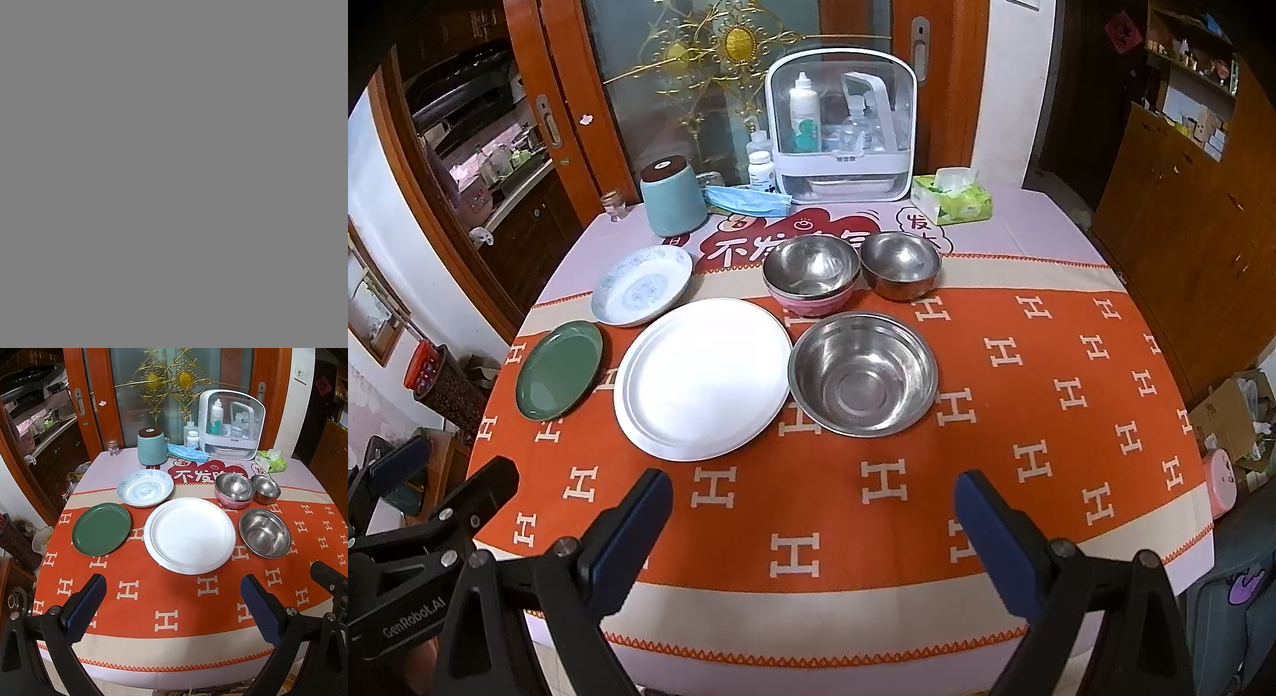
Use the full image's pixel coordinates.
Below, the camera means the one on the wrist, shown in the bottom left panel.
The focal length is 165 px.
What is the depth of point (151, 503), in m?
0.446
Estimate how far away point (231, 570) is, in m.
0.351
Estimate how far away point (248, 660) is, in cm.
22.8
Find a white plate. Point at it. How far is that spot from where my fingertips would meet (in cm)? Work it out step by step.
Where the fingertips would meet: pixel (171, 572), depth ≈ 13.1 cm
White plate: pixel (189, 535), depth ≈ 40.6 cm
Ahead = object depth - fingertip depth = 40.6 - 13.1 = 27.5 cm
Right of the fingertips ≈ 4.5 cm
Down from the fingertips ≈ -2.0 cm
Total distance = √(ahead² + right² + down²) = √(27.5² + 4.5² + (-2.0)²) = 27.9 cm
